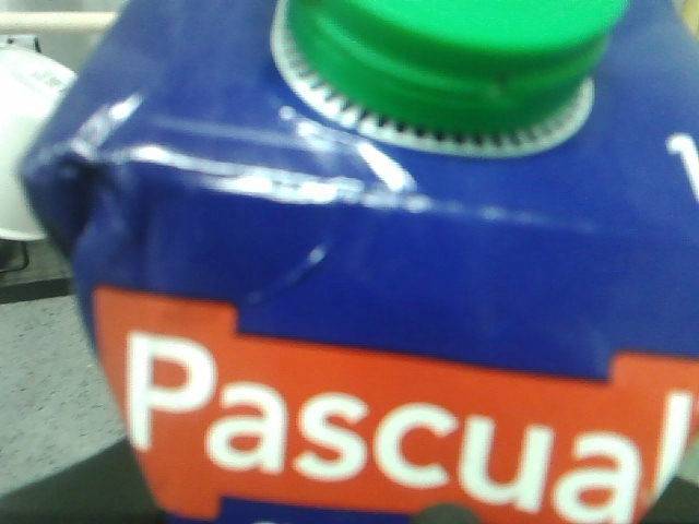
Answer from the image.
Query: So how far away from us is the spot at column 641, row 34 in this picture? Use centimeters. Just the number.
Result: 6.2
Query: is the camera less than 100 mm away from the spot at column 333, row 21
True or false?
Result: true
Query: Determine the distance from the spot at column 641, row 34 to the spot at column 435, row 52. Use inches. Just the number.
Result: 1.2
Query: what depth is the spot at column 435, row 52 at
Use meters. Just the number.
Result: 0.048
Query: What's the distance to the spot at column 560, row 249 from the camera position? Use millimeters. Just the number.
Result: 49
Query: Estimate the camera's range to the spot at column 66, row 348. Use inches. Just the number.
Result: 13.7
